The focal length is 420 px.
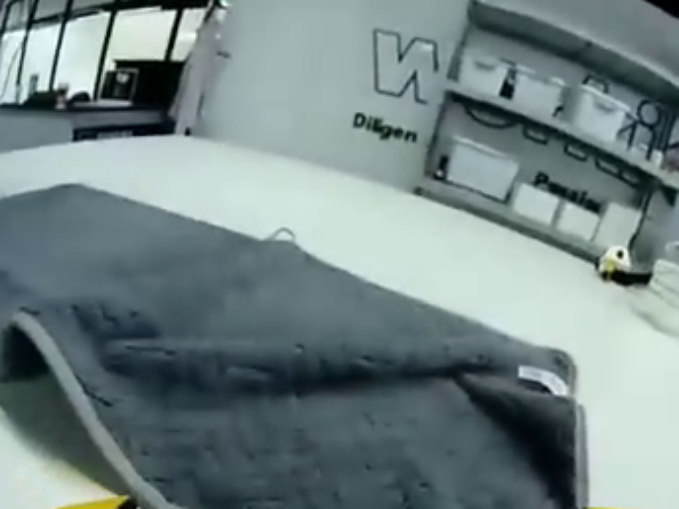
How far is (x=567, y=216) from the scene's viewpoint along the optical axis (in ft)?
6.818

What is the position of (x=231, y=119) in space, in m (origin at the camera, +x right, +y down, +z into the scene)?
(-0.789, -1.024, 2.935)

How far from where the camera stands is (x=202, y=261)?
367mm

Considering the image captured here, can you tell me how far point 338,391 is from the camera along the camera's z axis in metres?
0.240

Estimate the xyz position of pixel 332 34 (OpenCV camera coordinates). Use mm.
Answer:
(-56, -1579, 2688)

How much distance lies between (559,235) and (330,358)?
220.4 cm

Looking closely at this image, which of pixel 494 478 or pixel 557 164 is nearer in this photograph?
pixel 494 478

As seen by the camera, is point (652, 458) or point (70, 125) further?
point (70, 125)

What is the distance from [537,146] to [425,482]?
2.771m

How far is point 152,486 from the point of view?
146 millimetres

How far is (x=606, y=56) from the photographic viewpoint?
187.1 centimetres

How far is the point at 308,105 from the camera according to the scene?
287.0 cm

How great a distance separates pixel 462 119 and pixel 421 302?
2540 millimetres

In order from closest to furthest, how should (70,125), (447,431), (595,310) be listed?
(447,431) < (595,310) < (70,125)

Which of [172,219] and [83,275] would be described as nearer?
[83,275]

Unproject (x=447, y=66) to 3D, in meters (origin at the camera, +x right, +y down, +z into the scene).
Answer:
(0.704, -1.296, 2.564)

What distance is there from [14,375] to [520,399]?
306mm

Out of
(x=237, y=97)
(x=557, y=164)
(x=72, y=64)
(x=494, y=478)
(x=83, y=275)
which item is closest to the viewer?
(x=494, y=478)

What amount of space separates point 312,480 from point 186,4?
4.544 meters

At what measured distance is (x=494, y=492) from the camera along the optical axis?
0.181 m

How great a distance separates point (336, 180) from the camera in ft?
3.470

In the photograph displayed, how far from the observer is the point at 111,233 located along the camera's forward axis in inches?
15.15

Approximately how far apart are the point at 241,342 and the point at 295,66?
2.921 meters
